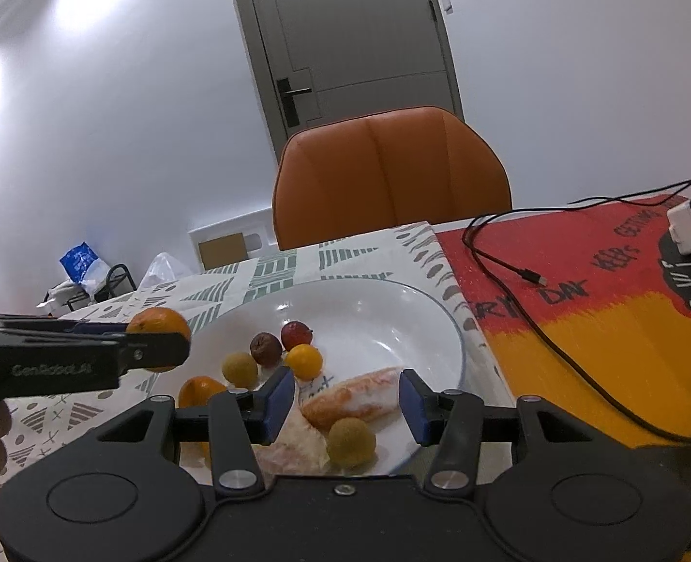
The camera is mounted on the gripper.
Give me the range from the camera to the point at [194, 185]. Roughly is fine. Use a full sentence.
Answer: By my estimate, the point at [194, 185] is 1.6 m from the camera.
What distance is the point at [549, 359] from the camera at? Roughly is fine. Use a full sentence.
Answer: The z-distance from the camera to the point at [549, 359] is 0.2 m.
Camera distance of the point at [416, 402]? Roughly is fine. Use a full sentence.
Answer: The distance between the lens and the point at [416, 402] is 0.1 m.
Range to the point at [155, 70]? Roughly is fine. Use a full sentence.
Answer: The point at [155, 70] is at a depth of 1.3 m.
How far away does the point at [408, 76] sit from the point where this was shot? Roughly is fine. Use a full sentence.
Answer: From the viewpoint of this photo, the point at [408, 76] is 1.4 m away.
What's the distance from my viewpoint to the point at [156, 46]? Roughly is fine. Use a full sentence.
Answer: Relative to the camera, the point at [156, 46] sits at a depth of 1.3 m.
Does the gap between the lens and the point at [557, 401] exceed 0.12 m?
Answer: Yep
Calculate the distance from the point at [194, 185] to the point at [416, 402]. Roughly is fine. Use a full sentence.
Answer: The estimated distance from the point at [416, 402] to the point at [194, 185] is 1.7 m.
